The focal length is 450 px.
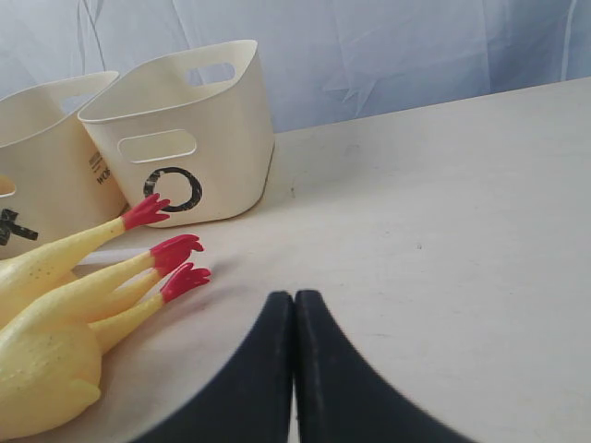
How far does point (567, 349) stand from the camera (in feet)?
0.959

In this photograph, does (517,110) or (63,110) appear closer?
(517,110)

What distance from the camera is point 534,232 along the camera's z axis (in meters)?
0.387

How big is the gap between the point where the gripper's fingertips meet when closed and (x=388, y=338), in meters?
0.230

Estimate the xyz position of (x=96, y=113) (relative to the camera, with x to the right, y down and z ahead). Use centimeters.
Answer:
(-22.2, -10.0, 51.6)

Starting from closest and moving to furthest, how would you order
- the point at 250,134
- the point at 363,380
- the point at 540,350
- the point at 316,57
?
the point at 363,380, the point at 540,350, the point at 250,134, the point at 316,57

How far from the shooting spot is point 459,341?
0.314m

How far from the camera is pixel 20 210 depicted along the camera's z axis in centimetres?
48.1

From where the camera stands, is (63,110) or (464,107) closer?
(464,107)

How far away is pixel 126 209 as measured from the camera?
58.1cm

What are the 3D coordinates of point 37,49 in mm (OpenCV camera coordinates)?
(-451, -269, 808)

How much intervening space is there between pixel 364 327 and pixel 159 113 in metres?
0.271

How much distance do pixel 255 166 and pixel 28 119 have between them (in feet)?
1.239

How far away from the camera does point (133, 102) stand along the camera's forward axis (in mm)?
595

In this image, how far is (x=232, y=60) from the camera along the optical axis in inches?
25.51

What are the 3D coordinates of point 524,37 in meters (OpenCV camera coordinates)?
(0.349, -0.250, 0.696)

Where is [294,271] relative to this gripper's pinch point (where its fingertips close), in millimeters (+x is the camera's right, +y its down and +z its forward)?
(1, 31, 291)

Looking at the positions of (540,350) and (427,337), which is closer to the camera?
(540,350)

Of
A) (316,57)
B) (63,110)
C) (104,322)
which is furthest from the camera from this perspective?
(316,57)

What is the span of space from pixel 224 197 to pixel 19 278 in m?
0.211

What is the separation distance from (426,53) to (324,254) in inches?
18.16

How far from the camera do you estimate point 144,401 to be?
1.084 ft

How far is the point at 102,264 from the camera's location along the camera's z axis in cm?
49.5

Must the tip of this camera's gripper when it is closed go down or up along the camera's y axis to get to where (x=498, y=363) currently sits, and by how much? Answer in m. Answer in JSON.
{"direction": "down", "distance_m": 0.071}

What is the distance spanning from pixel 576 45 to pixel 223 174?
1.906 feet

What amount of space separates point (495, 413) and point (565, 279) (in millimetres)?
127

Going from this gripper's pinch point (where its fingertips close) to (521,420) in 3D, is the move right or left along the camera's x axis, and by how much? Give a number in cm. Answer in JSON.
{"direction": "right", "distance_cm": 13.1}
